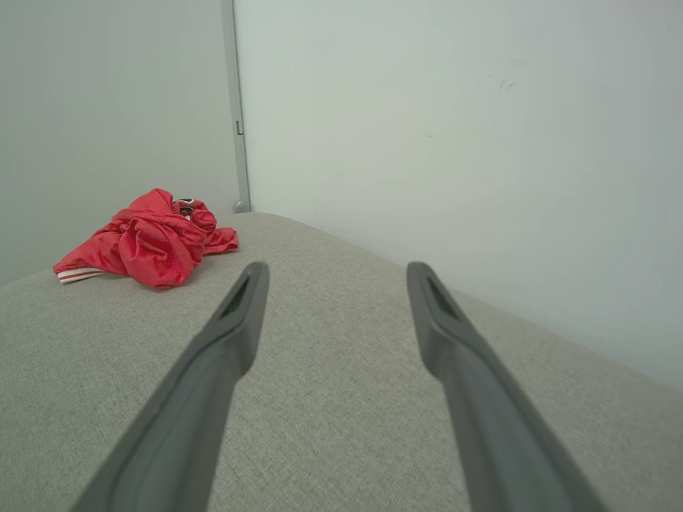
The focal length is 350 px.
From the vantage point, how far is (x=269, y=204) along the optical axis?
0.975 meters

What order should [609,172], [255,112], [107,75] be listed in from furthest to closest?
[255,112] > [107,75] > [609,172]

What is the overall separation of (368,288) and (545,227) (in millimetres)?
295

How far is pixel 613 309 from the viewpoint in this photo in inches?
19.53

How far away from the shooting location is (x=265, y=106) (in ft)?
2.818

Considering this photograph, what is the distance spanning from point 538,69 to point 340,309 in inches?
16.86

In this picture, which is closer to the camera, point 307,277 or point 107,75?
point 307,277

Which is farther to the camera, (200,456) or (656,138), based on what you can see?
(656,138)

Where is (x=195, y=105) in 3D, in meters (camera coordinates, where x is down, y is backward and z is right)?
(-0.368, -0.826, -0.356)

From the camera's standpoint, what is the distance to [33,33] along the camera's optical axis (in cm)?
56.8

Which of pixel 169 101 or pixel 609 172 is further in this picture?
pixel 169 101

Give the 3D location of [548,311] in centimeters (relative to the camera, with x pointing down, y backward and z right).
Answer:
(8.9, -55.7, 33.0)

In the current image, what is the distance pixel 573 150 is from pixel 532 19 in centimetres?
18.6

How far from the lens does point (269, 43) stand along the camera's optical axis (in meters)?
0.787

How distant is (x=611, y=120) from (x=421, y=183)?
286 mm

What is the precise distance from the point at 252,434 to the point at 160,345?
0.455 feet

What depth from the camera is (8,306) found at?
38.7 centimetres

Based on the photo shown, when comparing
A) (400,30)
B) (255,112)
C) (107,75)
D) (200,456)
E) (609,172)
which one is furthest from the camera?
(255,112)

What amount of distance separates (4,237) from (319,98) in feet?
2.272

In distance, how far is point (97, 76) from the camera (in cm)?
66.1

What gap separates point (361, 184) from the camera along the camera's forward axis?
0.732 meters

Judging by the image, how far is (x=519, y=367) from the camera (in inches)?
13.42

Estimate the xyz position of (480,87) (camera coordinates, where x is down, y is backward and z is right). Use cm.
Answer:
(-25.9, -52.8, 21.2)
